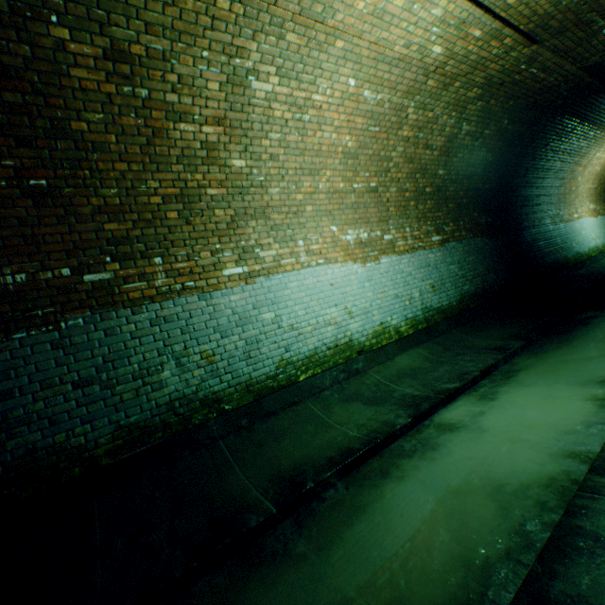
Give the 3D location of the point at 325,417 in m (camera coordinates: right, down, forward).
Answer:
(0.30, 1.50, 3.94)

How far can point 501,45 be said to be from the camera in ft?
15.2

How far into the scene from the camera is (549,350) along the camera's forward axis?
4812 mm

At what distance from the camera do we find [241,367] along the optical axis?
4105 mm

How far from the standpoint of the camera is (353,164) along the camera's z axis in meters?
5.39

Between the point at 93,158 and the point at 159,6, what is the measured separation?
5.24 ft

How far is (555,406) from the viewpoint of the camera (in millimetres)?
3070

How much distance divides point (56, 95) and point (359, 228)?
4.49m

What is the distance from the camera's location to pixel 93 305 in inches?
132

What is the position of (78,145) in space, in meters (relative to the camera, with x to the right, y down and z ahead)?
(-2.35, -1.66, 3.19)

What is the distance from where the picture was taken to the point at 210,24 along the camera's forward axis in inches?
123

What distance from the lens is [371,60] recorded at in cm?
428

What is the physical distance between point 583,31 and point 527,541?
728cm

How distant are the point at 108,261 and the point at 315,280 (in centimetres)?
289

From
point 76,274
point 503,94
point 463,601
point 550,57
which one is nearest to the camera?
point 463,601

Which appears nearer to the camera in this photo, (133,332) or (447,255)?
(133,332)

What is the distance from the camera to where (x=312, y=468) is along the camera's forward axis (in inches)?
118

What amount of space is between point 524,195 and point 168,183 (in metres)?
10.9

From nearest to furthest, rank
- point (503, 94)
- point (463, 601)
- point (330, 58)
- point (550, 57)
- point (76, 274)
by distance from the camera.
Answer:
point (463, 601)
point (76, 274)
point (330, 58)
point (550, 57)
point (503, 94)

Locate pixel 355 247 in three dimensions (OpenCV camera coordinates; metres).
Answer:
(0.99, -1.03, 5.62)

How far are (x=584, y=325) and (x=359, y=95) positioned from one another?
5.72 m

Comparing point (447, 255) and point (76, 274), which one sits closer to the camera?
point (76, 274)

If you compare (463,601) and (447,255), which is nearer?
(463,601)
